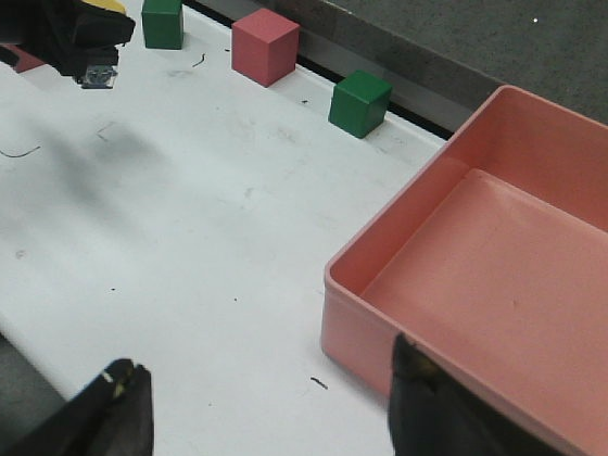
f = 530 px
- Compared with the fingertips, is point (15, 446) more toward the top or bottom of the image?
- Bottom
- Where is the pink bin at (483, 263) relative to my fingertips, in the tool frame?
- Right 207 mm, down 120 mm and forward 372 mm
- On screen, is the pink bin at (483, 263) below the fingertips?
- No
